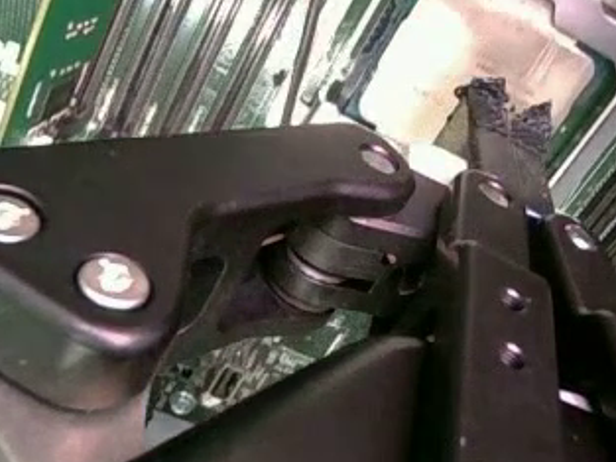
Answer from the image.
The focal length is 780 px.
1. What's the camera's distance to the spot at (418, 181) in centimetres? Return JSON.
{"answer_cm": 12.5}
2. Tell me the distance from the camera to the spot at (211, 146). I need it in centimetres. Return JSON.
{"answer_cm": 9.9}
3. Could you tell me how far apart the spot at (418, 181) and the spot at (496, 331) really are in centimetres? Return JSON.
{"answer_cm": 4.5}
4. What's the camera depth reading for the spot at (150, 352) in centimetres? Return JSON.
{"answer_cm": 7.3}
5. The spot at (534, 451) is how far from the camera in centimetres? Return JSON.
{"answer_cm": 6.9}
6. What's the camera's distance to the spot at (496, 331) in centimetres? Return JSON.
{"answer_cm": 8.4}
